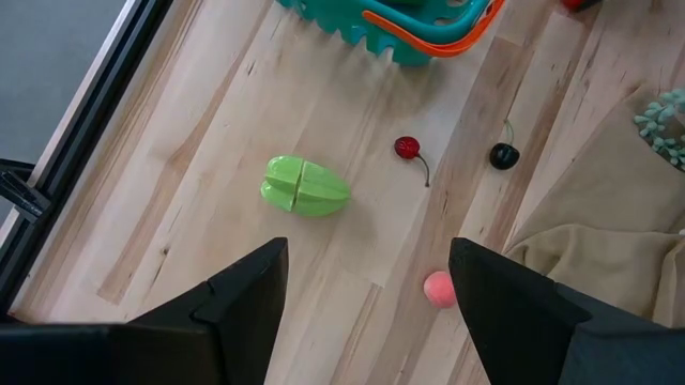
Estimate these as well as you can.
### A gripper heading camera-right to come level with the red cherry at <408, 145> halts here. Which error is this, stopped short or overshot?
stopped short

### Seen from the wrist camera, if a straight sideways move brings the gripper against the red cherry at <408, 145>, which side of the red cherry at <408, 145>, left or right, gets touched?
left

